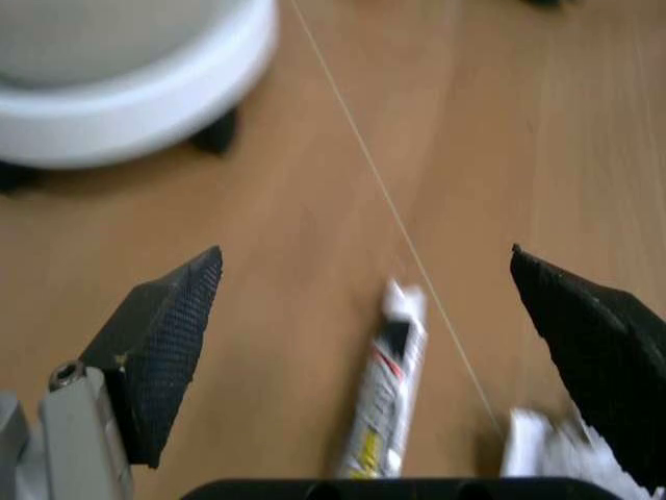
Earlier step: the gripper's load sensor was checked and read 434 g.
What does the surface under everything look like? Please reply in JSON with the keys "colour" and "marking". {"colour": "brown", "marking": "a thin pale line running diagonally"}
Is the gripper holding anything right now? No, its fingers are open and nothing is between the tips.
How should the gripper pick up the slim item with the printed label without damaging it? Close the fingers gently across its narrow middle, so it isn't squeezed too hard.
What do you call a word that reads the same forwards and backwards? A palindrome
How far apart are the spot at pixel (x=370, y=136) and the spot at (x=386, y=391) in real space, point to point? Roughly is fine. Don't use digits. Twenty-seven centimetres.
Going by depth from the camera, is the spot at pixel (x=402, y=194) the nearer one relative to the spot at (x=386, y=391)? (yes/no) No.
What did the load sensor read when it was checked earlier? 434 g
